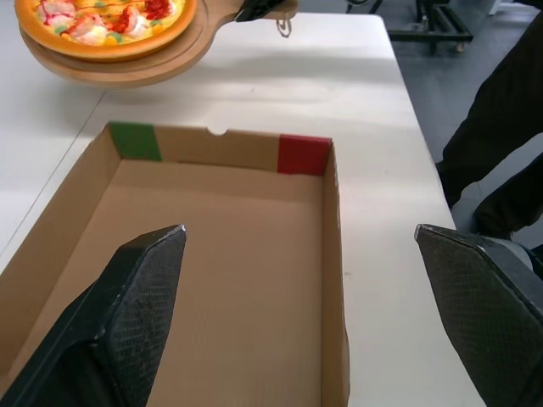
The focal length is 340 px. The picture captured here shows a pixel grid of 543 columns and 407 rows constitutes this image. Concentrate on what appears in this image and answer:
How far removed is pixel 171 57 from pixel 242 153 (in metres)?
0.112

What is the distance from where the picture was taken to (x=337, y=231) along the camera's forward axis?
226 millimetres

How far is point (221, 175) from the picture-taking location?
31.8cm

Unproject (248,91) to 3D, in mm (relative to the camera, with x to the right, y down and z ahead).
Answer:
(-31, -136, 406)

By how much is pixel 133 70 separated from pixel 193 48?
6.1cm

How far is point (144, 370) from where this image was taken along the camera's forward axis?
69mm

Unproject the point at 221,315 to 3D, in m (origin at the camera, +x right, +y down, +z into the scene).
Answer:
(-0.037, 0.078, 0.235)

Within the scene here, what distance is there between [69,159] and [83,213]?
0.086 meters

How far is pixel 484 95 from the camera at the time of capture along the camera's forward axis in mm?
823

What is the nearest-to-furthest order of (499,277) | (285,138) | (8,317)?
(499,277), (8,317), (285,138)

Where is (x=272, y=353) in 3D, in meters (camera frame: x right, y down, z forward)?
(-0.001, 0.099, 0.222)

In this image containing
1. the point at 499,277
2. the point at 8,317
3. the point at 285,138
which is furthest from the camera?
the point at 285,138

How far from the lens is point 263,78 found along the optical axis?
42.7 centimetres

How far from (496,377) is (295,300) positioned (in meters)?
0.183

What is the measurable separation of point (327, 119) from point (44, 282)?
12.18 inches

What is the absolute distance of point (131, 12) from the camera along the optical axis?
309 mm

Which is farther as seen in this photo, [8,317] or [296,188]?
[296,188]

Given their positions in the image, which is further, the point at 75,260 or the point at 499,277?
the point at 75,260

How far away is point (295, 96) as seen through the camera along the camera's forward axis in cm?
40.8

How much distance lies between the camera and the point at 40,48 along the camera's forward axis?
0.974 ft

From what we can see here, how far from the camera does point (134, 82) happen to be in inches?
11.74

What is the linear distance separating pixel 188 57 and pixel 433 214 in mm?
269
